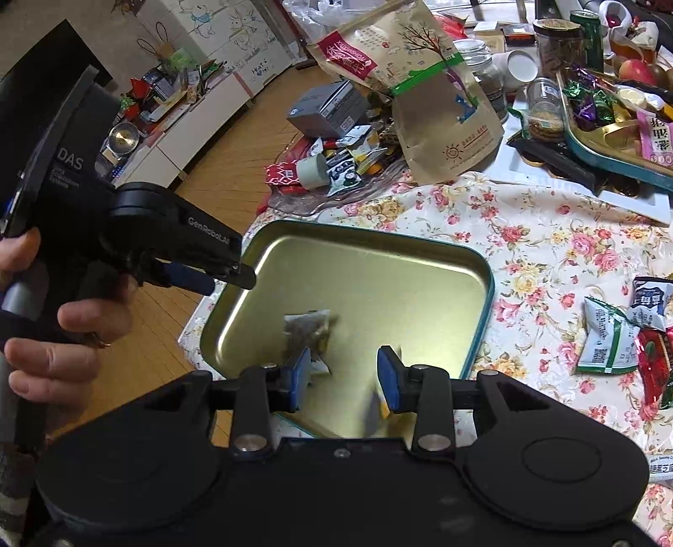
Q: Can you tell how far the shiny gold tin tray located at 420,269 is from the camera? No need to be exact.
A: 32 centimeters.
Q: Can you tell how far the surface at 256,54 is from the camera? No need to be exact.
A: 189 centimeters.
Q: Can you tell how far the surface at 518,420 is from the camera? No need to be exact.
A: 6 centimeters.
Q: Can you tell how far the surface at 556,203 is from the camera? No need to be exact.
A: 27 centimeters.
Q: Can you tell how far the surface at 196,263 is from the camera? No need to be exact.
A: 17 centimeters.
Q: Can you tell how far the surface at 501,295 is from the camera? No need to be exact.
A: 27 centimeters.
